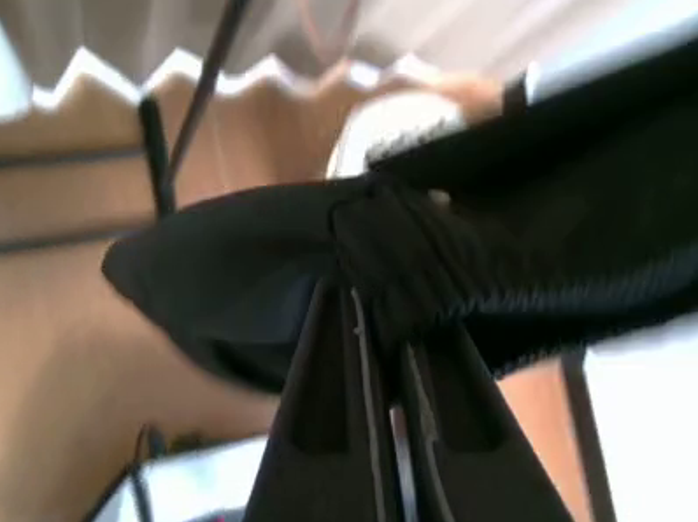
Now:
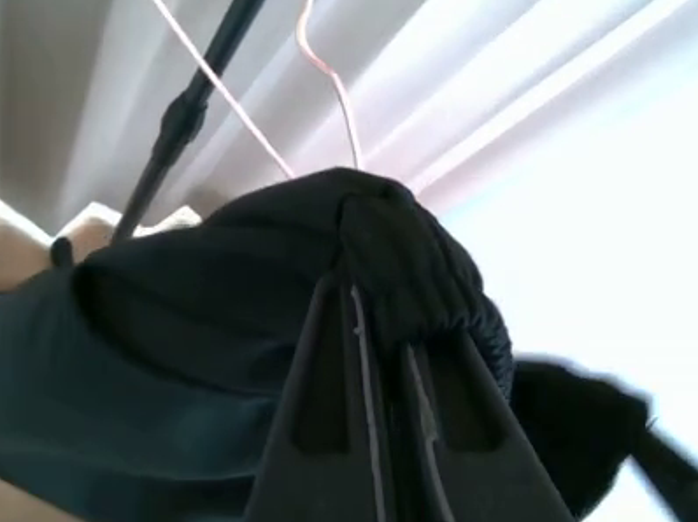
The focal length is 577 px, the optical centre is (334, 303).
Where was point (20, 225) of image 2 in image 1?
[107, 78]
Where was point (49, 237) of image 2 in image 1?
[136, 91]
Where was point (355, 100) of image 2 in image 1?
out of view
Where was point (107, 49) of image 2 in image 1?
out of view
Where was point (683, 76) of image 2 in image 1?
out of view
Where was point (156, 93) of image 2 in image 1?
out of view
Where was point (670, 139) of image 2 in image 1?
out of view
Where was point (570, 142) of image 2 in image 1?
out of view
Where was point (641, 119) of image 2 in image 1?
out of view
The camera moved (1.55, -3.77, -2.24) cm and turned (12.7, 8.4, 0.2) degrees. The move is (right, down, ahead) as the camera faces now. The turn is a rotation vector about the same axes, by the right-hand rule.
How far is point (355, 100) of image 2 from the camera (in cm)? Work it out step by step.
Same point in image 1: out of view, so can't triangulate
Depth ≈ 95.2 cm
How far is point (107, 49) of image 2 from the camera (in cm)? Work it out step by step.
Same point in image 1: out of view, so can't triangulate
Depth ≈ 70.9 cm
